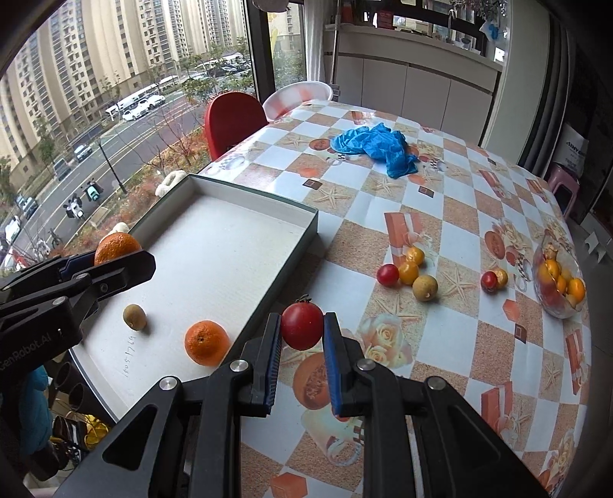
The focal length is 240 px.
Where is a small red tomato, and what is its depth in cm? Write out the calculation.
Pixel: (301, 318)
Endpoints: (285, 342), (319, 308)
Apparent size = √((319 − 285)² + (342 − 308)²) = 48 px
True size ≈ 2.4 cm
Distance = focal length × true size / apparent size = 240 × 2.4 / 48 = 12.0 cm
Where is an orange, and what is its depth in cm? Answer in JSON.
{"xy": [207, 341], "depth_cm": 17.1}
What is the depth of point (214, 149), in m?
0.83
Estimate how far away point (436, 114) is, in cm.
112.2
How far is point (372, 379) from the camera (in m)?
0.07
